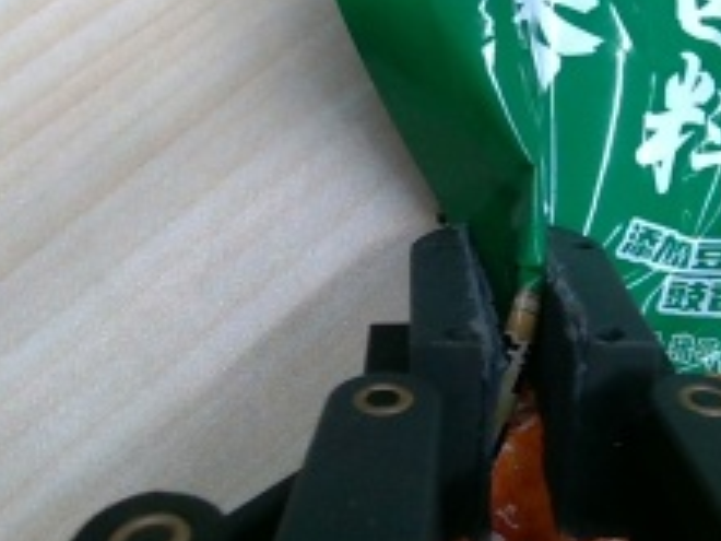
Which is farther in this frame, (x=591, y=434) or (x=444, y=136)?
(x=444, y=136)

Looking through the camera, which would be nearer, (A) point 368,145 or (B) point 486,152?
(B) point 486,152

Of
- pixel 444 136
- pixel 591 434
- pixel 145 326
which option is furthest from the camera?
pixel 145 326

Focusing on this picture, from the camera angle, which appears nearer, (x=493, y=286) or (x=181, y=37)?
(x=493, y=286)

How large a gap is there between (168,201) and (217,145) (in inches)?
0.49

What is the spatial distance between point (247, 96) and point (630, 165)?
66 millimetres

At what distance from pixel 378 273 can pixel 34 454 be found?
59 mm

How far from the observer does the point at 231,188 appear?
122 mm

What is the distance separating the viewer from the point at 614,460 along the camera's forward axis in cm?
7.5

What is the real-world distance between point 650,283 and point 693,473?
0.147ft

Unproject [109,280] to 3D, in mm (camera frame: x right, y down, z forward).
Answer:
(-40, 1, 120)

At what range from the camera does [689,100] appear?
0.337 feet

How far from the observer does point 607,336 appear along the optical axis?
73 millimetres

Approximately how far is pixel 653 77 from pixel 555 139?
0.020 m

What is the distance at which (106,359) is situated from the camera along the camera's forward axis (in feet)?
0.384

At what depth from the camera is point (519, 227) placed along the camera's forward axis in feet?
0.288

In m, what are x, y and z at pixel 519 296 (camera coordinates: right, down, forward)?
(0.020, 0.003, 0.086)

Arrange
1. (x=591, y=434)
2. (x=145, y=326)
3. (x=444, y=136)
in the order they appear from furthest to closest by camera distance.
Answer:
1. (x=145, y=326)
2. (x=444, y=136)
3. (x=591, y=434)

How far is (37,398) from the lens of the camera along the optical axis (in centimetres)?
11.6

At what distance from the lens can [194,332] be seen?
0.117 meters

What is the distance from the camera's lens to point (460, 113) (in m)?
0.091

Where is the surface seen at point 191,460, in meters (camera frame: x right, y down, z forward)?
(-0.025, 0.029, 0.112)
